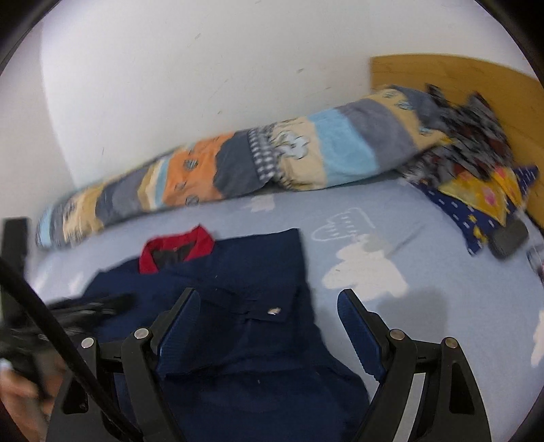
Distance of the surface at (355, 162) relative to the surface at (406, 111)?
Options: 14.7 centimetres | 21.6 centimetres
21.6 centimetres
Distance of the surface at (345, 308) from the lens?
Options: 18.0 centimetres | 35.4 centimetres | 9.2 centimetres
9.2 centimetres
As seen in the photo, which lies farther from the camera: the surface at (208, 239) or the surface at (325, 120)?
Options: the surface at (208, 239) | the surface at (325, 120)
the surface at (325, 120)
